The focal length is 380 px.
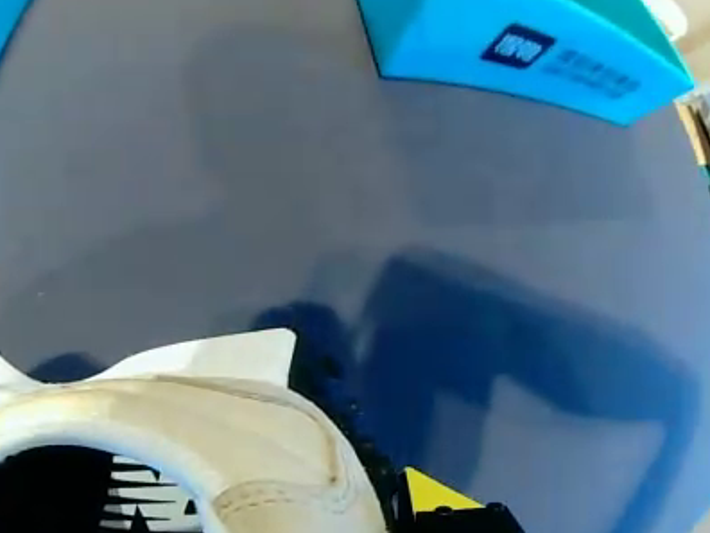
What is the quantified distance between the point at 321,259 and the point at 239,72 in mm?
178

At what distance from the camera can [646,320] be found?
13.25 inches

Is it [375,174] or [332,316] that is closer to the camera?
[332,316]

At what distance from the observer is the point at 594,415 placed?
28.9cm

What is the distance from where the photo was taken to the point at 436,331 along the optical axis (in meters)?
0.266

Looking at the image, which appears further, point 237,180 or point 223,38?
point 223,38

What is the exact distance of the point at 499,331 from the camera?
0.917ft

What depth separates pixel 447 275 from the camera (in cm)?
27.9

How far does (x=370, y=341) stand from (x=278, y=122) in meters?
0.178

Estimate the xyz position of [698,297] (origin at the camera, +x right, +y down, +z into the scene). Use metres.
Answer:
(0.507, 0.017, 0.388)

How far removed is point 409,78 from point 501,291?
20.6 cm

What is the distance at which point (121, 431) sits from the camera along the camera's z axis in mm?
71

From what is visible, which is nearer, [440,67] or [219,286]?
[219,286]

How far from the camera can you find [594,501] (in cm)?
26.9

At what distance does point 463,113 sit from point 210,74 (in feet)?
0.733

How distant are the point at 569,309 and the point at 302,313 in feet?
0.778

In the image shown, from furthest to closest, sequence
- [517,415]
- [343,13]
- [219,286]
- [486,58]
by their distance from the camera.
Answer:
[343,13] → [486,58] → [517,415] → [219,286]

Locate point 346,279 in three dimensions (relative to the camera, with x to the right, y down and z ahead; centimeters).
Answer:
(-0.5, 0.9, 25.9)

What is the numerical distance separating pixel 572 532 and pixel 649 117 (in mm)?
619

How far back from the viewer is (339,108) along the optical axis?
0.290 meters

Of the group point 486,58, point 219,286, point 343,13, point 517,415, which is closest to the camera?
point 219,286

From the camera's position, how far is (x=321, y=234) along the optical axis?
10.30 inches

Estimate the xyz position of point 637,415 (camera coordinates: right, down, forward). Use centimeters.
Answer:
(31.2, 15.0, 30.6)
